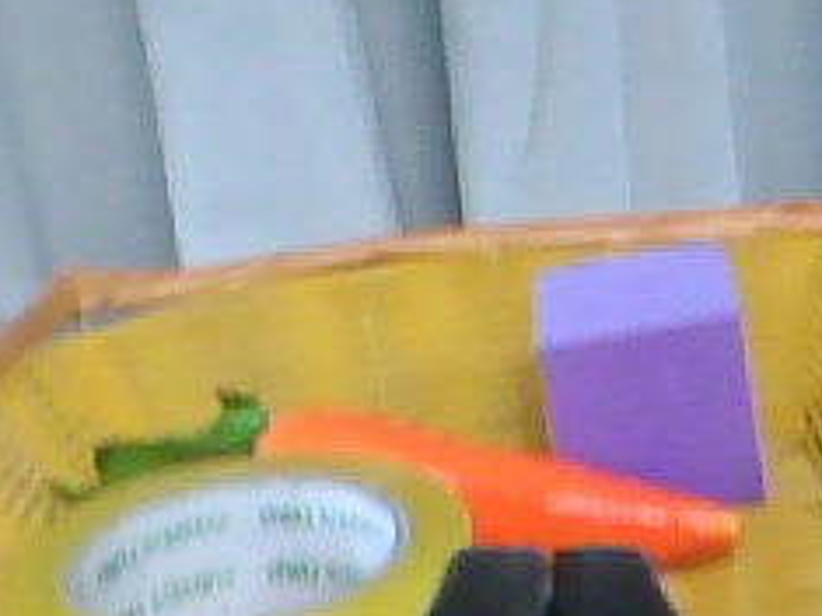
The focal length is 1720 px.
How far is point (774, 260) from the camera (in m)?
0.56
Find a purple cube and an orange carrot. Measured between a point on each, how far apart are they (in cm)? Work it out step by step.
Purple cube: at (638, 330), depth ≈ 48.2 cm
Orange carrot: at (536, 502), depth ≈ 47.2 cm
Gap across the image ≈ 5.5 cm
Depth gap = 48.2 − 47.2 = 1.0 cm
Straight-line distance = √(gap across the image² + depth gap²) = √(5.5² + 1.0²) = 5.6 cm
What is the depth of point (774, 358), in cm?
56.0
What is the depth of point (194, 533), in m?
0.43
